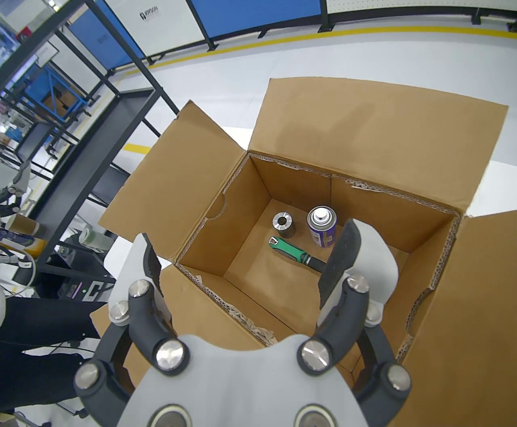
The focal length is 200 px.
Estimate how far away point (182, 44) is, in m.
2.510
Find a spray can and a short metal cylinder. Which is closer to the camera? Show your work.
Spray can: pixel (321, 227), depth ≈ 30.6 cm
Short metal cylinder: pixel (285, 223), depth ≈ 39.5 cm
Depths: 30.6 < 39.5
Closer: spray can
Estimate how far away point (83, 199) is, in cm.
59.9
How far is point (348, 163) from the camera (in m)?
0.255
